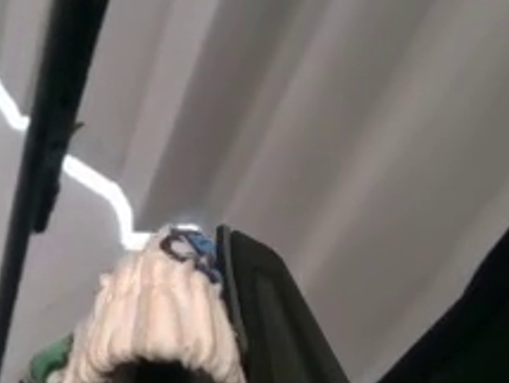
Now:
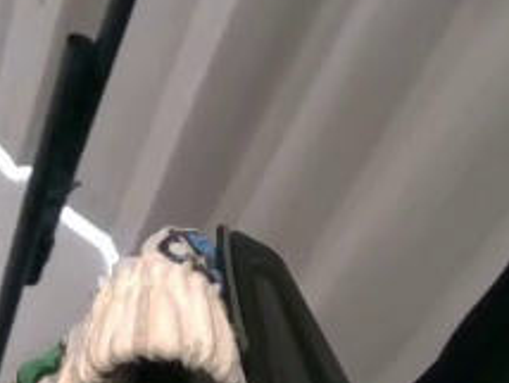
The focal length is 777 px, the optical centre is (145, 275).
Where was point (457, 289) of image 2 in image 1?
[483, 224]
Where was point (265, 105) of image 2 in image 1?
[278, 39]
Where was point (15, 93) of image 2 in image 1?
[19, 38]
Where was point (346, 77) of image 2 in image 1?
[362, 4]
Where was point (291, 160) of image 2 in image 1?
[307, 96]
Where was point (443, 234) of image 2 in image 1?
[467, 167]
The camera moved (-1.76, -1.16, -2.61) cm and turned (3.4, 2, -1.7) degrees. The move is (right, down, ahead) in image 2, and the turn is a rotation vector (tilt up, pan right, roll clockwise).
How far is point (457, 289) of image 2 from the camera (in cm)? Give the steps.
Same point in image 1: (483, 224)
Lens distortion: small
Corrected for the turn = (483, 224) rotated by (-3.4, -2, 1.7) degrees = (451, 280)
Parallax in y = 280 − 289 = -9 px, too small to triangulate
Estimated depth ≈ 100.2 cm
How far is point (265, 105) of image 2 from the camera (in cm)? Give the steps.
Same point in image 1: (278, 39)
Lens distortion: small
Corrected for the turn = (278, 39) rotated by (-3.4, -2, 1.7) degrees = (254, 93)
Parallax in y = 93 − 105 = -12 px
Pixels from centre = 93 − 275 = -182 px
Depth = (focal length × move down − pixels from centre × move ahead) / parallax = (777 × (-1.16) − (-182) × (-2.61)) / (-12) = (-901.32 − 475.02) / (-12) = -1376.34 / (-12) = 114.7 cm
